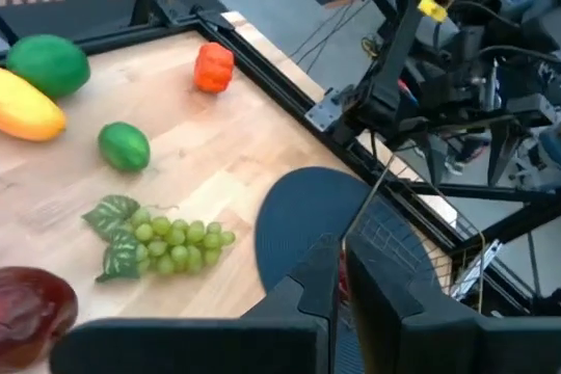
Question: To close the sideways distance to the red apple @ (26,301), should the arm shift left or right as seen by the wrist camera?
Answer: left

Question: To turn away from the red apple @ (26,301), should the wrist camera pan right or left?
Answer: right

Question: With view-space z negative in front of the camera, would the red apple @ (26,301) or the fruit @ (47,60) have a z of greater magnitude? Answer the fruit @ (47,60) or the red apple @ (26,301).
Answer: the fruit

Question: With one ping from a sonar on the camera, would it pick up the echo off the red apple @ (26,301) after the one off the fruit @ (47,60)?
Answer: no

